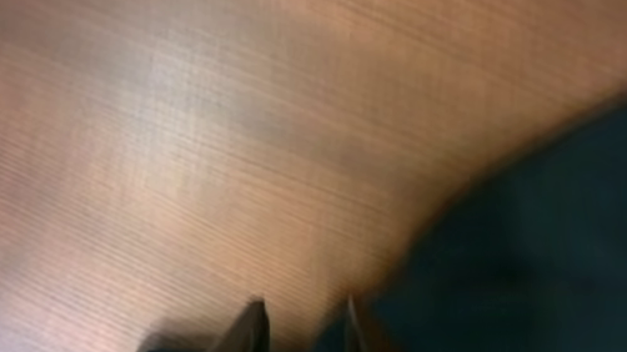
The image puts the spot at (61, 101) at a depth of 183 millimetres.
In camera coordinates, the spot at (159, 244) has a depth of 183 millimetres.
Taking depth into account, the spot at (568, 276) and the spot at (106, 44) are 241 millimetres apart.
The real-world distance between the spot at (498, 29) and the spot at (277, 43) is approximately 106 millimetres.
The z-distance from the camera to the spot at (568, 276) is 190 millimetres.
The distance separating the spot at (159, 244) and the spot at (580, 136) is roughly 204 millimetres.
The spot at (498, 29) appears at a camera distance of 193 millimetres.
